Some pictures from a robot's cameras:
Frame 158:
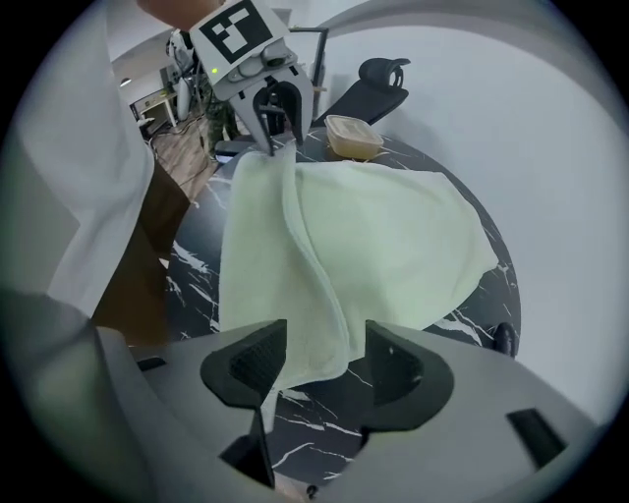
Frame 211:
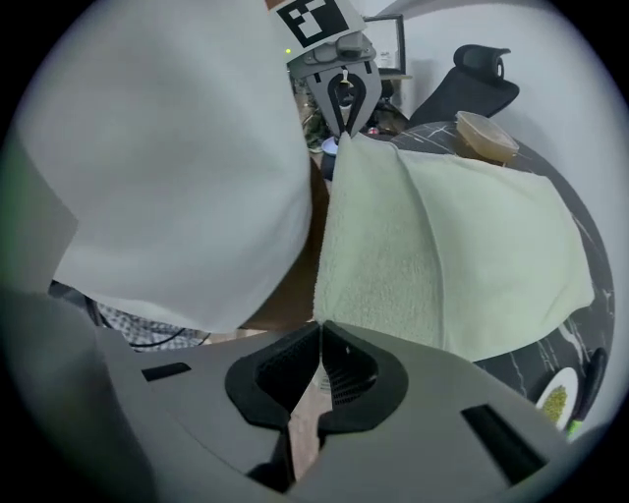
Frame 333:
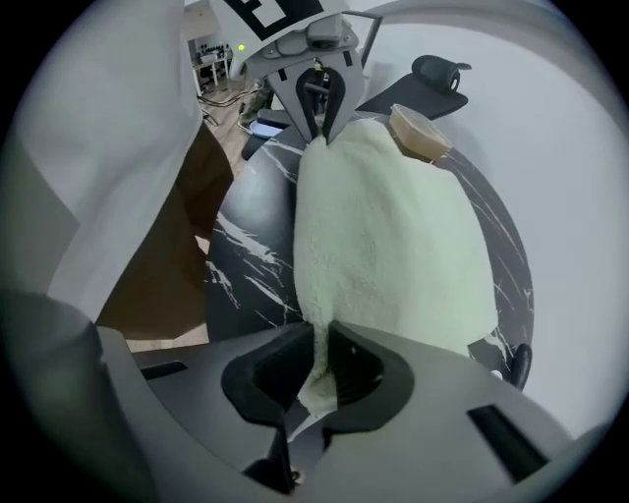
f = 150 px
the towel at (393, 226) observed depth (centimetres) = 13.3
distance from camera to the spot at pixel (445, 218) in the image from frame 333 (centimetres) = 15.4
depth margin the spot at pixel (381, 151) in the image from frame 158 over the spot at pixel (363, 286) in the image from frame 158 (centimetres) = 16.9
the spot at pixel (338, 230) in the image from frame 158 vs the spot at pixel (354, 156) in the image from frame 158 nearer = spot at pixel (338, 230) in the image from frame 158
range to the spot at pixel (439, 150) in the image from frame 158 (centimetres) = 48.6
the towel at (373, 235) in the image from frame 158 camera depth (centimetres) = 20.4
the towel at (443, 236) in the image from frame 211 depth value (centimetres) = 14.1
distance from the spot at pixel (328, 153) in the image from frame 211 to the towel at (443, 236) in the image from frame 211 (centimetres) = 67.6
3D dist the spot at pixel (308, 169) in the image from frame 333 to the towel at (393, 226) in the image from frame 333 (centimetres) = 10.4
